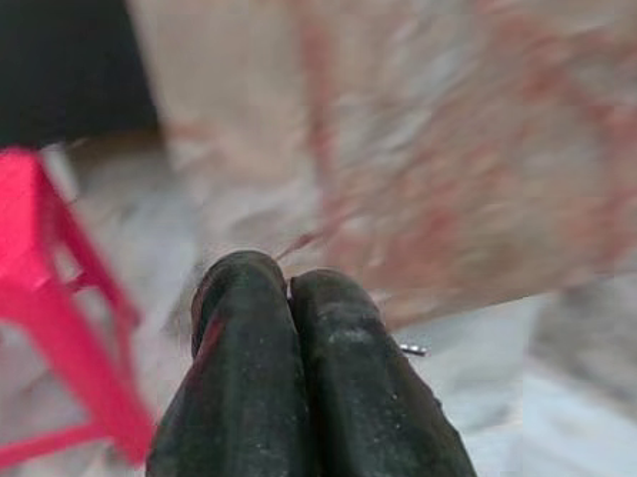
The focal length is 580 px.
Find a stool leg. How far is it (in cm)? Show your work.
Location: (56, 323)
Endpoints: (71, 391), (110, 361)
Apparent size = sqrt((110 - 71)^2 + (391 - 361)^2) = 49 px
Actual size ≈ 6.3 cm
Distance from the camera = focal length * actual size / apparent size = 580 * 6.3 / 49 = 74.6 cm
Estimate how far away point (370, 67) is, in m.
0.503
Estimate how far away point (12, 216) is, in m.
0.708
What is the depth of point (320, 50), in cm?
48.6
